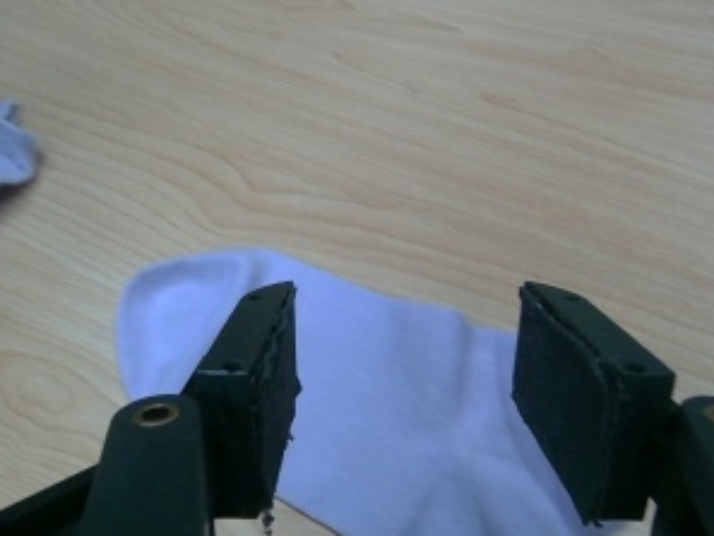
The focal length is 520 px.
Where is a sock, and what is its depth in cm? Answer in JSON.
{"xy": [417, 472], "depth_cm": 16.1}
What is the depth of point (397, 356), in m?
0.184
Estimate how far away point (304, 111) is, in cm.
27.2
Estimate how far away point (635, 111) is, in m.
0.253
